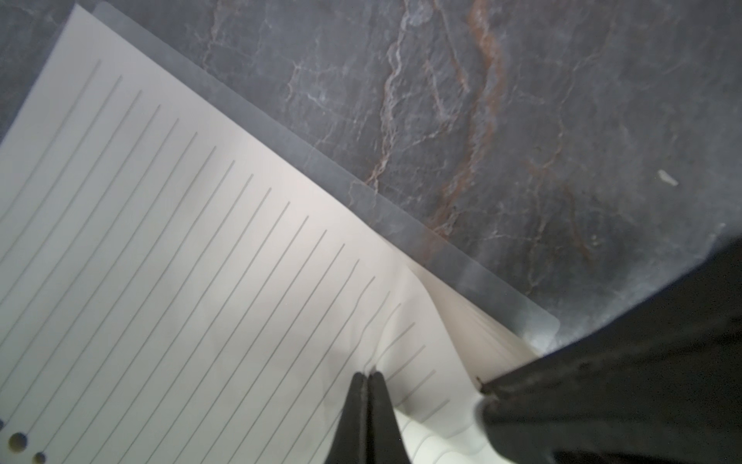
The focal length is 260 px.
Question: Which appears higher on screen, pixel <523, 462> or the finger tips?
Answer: the finger tips

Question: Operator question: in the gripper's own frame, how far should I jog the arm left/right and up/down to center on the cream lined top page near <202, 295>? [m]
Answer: 0.063 m left, then 0.024 m up

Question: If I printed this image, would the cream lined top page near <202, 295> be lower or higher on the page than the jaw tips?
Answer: higher

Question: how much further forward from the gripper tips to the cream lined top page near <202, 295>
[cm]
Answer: 1.6 cm

